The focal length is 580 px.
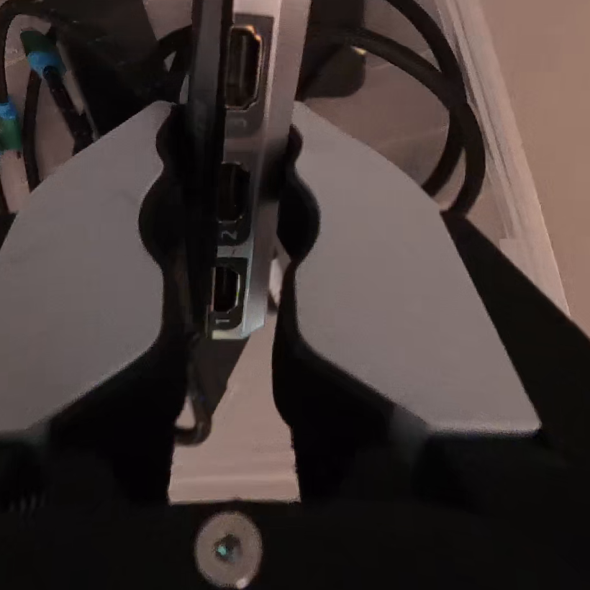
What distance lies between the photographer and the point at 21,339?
0.07m

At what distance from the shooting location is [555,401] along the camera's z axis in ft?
0.24

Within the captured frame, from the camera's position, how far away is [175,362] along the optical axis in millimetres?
77

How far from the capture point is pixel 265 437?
0.36 m

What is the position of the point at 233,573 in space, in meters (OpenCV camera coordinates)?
(-0.006, 0.023, 0.057)

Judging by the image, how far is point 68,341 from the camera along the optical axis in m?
0.07

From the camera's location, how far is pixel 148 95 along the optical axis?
22.2cm

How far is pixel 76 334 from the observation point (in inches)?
2.98

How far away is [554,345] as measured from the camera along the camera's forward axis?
80 millimetres

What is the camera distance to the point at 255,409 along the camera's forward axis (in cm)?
35.6

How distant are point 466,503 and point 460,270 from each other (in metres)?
0.03

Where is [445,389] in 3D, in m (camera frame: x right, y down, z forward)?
(0.017, 0.010, 0.075)

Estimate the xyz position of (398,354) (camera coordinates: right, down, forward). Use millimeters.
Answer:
(12, 6, 77)
